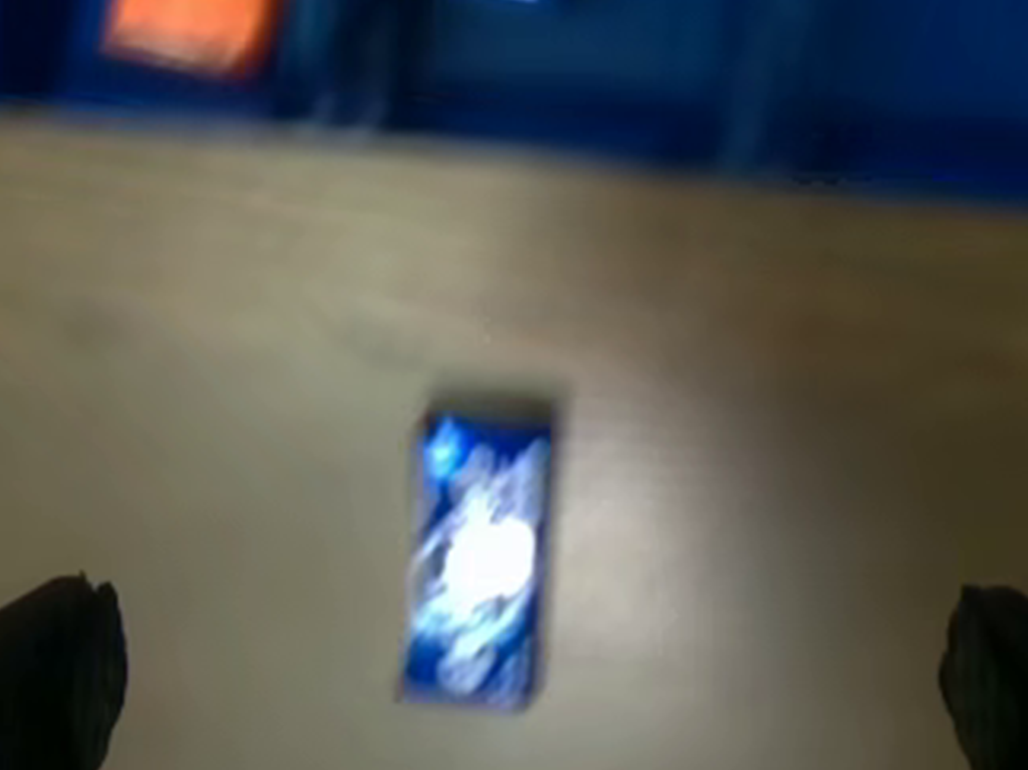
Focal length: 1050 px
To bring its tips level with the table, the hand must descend 19.5 centimeters.
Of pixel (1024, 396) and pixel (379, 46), pixel (379, 46) is higher.
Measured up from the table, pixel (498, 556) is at 2.6 centimeters.
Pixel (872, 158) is 2.0 centimeters above the table.
